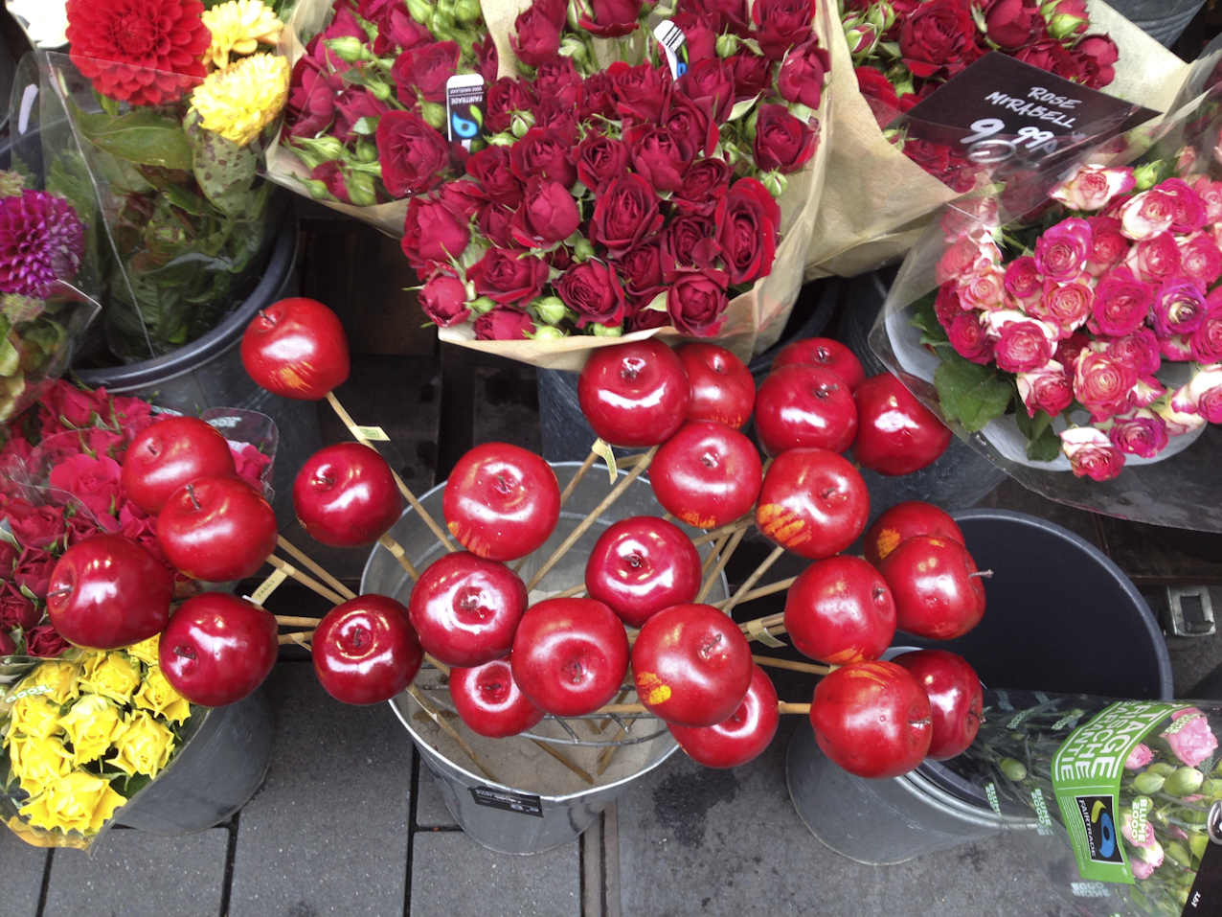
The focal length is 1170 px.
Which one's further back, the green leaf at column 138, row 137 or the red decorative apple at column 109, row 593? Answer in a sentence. It would be the green leaf.
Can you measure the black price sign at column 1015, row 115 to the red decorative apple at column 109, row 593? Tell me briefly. Estimated: 608 millimetres.
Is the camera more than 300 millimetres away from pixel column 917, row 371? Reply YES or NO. YES
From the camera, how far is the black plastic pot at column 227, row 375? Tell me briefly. Around 902 millimetres.
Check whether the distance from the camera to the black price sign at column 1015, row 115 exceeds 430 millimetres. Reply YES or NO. YES
